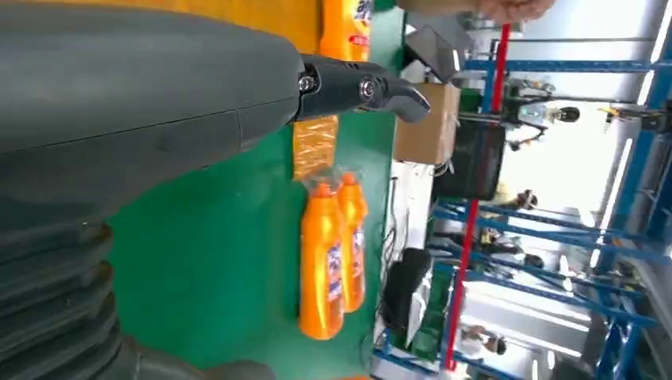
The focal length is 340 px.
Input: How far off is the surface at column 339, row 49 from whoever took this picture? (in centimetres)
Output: ~45.8 centimetres
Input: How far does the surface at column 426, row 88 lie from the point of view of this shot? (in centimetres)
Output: ~83.0 centimetres
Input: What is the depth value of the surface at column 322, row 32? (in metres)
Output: ~0.504 metres
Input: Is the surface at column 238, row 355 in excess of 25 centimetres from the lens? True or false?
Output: true
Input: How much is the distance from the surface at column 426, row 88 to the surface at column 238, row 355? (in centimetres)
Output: ~69.7 centimetres
